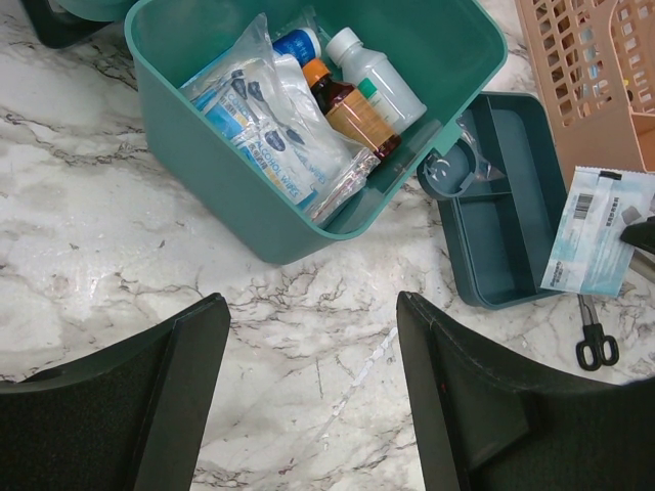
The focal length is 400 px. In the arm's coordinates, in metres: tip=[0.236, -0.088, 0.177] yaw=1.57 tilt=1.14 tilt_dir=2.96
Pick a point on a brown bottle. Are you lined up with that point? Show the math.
Brown bottle: pixel (349, 113)
Where the gripper would land if lowered straight down: (239, 323)
Error right in the image ≈ 0.072 m
Error up in the image ≈ 0.164 m
Image right, in the arm's axes = (cos(yaw), sin(yaw)) = (cos(1.57), sin(1.57)) = (0.001, 1.000)
Image up, in the arm's axes = (-sin(yaw), cos(yaw)) = (-1.000, 0.001)
Move = error right * image right + error up * image up = 0.072 * (0.001, 1.000) + 0.164 * (-1.000, 0.001) = (-0.164, 0.072) m
Target = tip + move = (0.236, -0.088) + (-0.164, 0.072) = (0.072, -0.016) m
Length of the move = sqrt((-0.164)^2 + 0.072^2) = 0.179 m
Lined up (within 0.02 m)? 0.179 >= 0.02, so no
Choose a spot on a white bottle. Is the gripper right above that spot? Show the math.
White bottle: pixel (366, 69)
Where the gripper would land if lowered straight down: (239, 323)
Error right in the image ≈ 0.088 m
Error up in the image ≈ 0.209 m
Image right, in the arm's axes = (cos(yaw), sin(yaw)) = (cos(1.57), sin(1.57)) = (0.001, 1.000)
Image up, in the arm's axes = (-sin(yaw), cos(yaw)) = (-1.000, 0.001)
Move = error right * image right + error up * image up = 0.088 * (0.001, 1.000) + 0.209 * (-1.000, 0.001) = (-0.209, 0.088) m
Target = tip + move = (0.236, -0.088) + (-0.209, 0.088) = (0.027, 0.000) m
Length of the move = sqrt((-0.209)^2 + 0.088^2) = 0.227 m
Lined up (within 0.02 m)? 0.227 >= 0.02, so no
